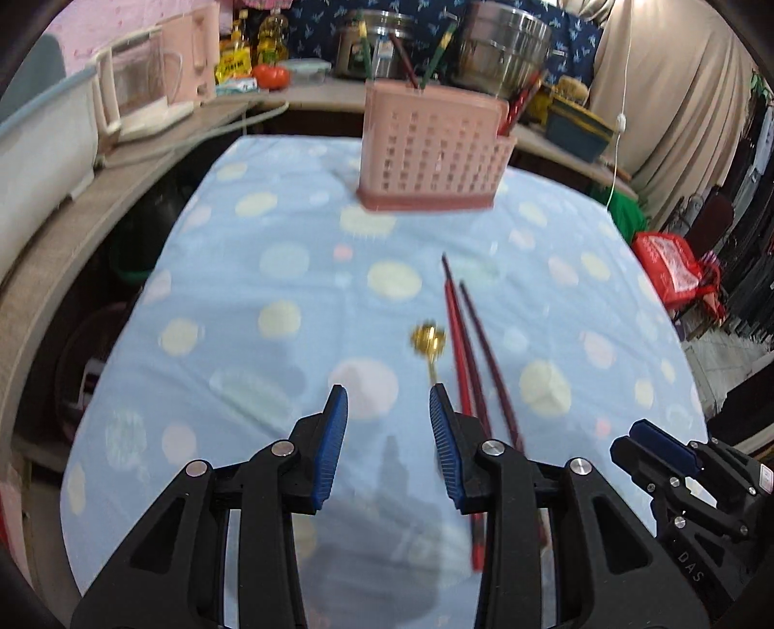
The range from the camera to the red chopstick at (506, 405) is 8.2in.
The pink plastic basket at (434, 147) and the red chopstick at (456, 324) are 7.5in apart.
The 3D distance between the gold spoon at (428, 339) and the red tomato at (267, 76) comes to 31.1in.
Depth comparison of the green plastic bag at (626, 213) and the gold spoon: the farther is the green plastic bag.
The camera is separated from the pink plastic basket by 11.0in.
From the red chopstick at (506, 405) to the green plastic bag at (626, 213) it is 40.0in.
